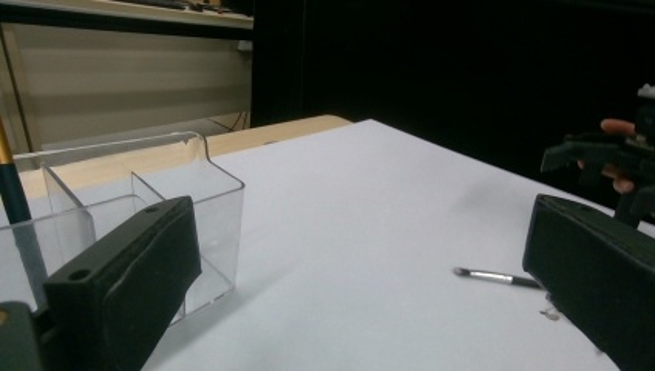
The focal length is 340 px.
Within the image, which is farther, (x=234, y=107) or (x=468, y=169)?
(x=234, y=107)

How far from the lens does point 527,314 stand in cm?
27.9

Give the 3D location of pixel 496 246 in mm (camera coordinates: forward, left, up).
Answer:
(363, -183, -66)

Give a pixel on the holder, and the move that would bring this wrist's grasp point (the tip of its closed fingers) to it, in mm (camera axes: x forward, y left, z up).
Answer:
(218, 231), offset (89, 76, -20)

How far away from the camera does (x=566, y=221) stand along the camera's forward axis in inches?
2.93

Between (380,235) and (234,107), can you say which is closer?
(380,235)

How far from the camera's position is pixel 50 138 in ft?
4.048

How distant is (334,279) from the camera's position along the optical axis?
27.4 centimetres

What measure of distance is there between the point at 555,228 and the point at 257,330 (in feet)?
0.629

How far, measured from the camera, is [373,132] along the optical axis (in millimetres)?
645

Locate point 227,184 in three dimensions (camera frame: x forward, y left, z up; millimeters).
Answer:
(214, 64, 0)

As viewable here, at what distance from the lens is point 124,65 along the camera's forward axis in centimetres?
134.8

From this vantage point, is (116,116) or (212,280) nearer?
(212,280)

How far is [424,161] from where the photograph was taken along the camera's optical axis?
0.554 metres

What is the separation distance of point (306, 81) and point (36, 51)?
3.279ft

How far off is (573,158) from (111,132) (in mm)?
1605

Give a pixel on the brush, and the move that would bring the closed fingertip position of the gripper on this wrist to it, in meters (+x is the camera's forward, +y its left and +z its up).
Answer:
(498, 275), offset (0.199, -0.150, -0.077)

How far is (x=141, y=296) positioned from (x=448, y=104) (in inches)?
50.45

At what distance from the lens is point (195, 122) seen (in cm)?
179.9
